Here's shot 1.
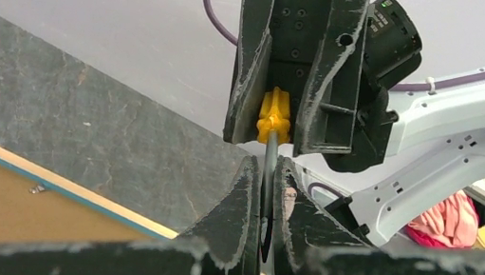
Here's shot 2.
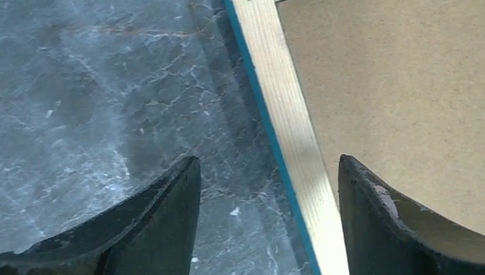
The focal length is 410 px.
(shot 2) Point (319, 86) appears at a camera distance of 162 millimetres.
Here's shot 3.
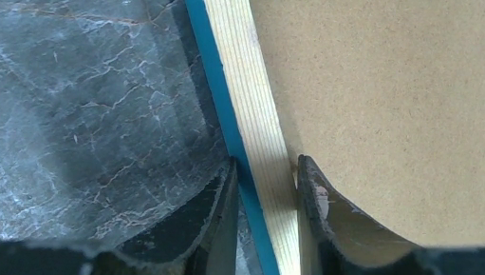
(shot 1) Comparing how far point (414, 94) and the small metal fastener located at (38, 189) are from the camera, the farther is the small metal fastener located at (38, 189).
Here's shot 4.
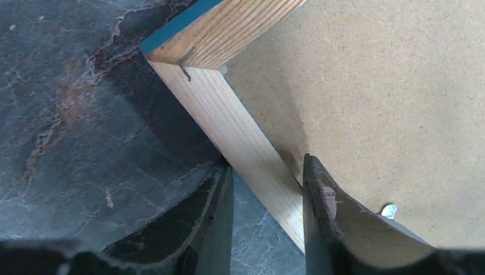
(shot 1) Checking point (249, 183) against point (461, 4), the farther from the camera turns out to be point (461, 4).
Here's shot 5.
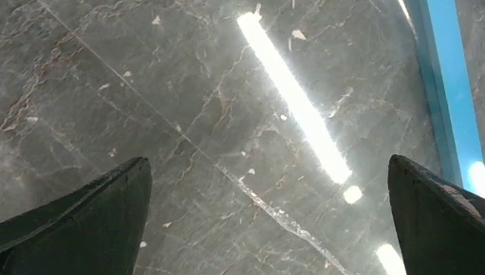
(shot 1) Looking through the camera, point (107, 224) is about 501 millimetres away.
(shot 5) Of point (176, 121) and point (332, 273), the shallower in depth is point (176, 121).
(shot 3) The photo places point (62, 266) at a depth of 35 millimetres.
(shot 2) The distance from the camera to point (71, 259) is 64 millimetres.
